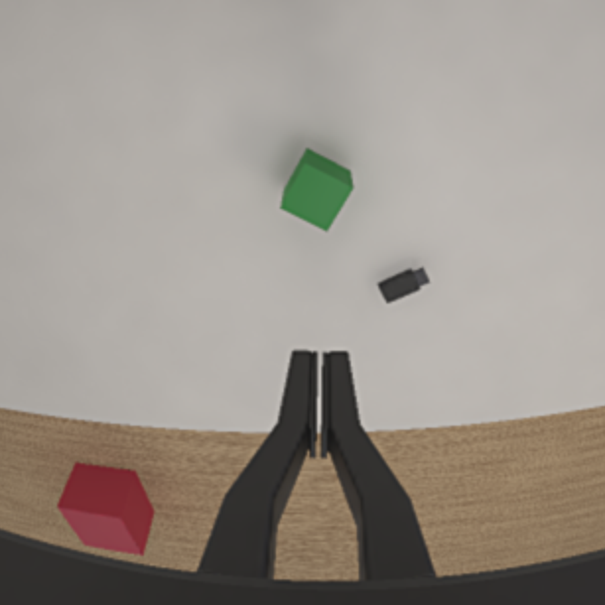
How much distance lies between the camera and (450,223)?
0.351 meters

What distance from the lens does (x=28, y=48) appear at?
28.5cm

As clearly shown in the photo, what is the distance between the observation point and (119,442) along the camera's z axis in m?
1.589

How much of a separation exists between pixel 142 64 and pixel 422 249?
0.243 m

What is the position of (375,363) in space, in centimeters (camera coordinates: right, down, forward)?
(6.3, 5.4, 42.8)

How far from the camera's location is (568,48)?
272mm

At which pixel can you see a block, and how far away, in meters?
(316, 190), 0.304 meters

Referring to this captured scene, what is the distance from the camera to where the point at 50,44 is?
28.4cm

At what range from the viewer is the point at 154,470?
5.456 ft

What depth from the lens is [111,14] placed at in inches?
10.76

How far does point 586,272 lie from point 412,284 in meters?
0.157

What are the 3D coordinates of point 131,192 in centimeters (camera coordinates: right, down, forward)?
(-12.8, -7.9, 34.6)

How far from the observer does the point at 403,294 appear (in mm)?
375

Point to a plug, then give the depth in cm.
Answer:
[403,284], 37.0 cm
